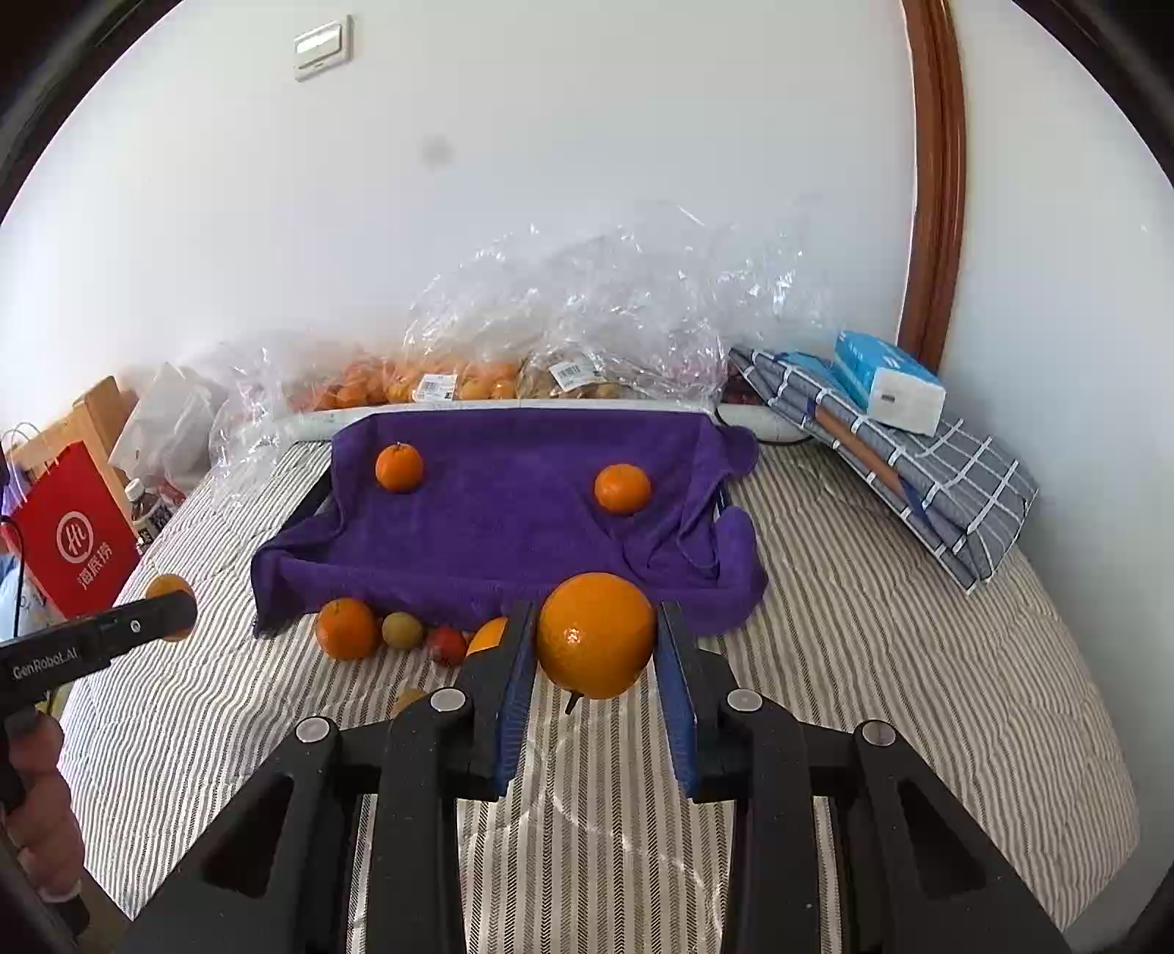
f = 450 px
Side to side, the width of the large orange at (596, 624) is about 0.028 metres.
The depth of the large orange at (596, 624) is 0.102 metres.
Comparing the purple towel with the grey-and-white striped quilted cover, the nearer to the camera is the grey-and-white striped quilted cover.
